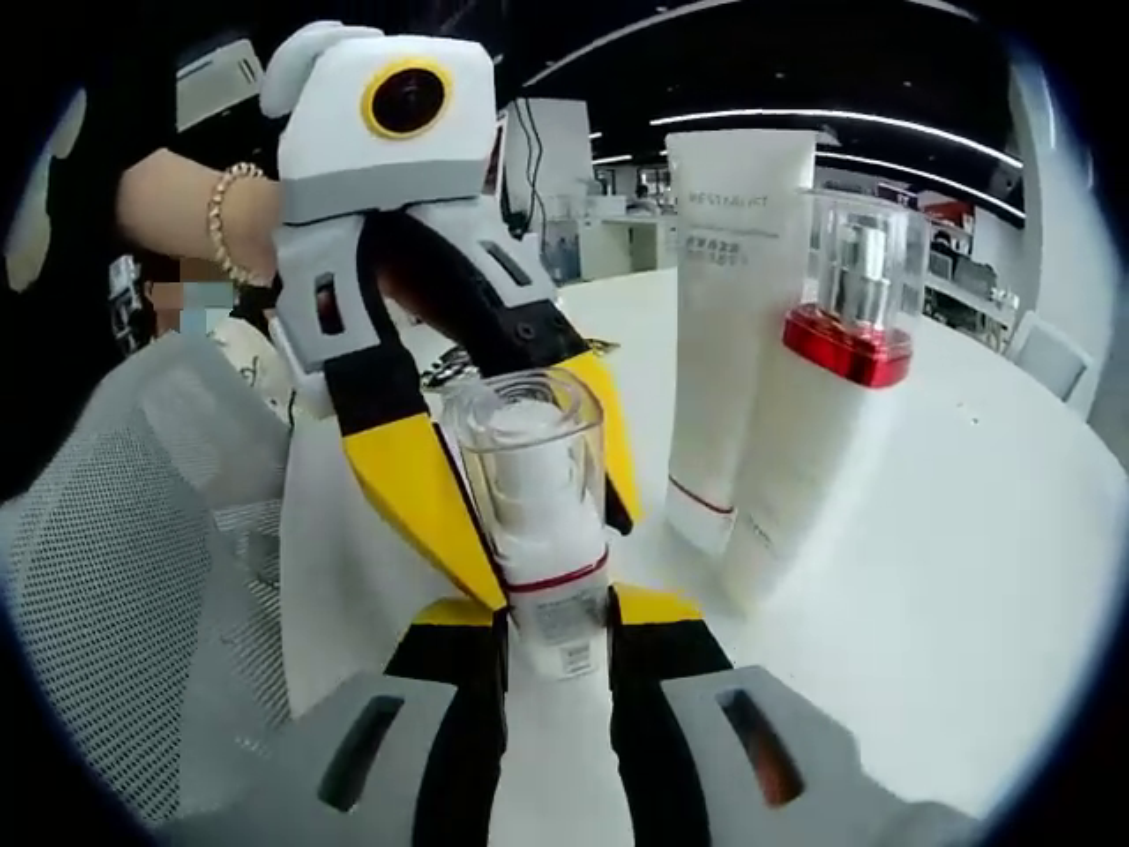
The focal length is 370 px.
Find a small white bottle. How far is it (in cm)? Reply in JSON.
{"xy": [526, 427], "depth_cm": 7.4}
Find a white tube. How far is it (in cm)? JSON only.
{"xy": [738, 177], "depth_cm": 9.4}
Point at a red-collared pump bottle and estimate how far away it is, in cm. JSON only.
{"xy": [833, 378], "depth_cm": 7.8}
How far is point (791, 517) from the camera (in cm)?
10.3
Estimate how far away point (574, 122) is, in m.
3.63
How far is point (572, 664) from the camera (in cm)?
9.8
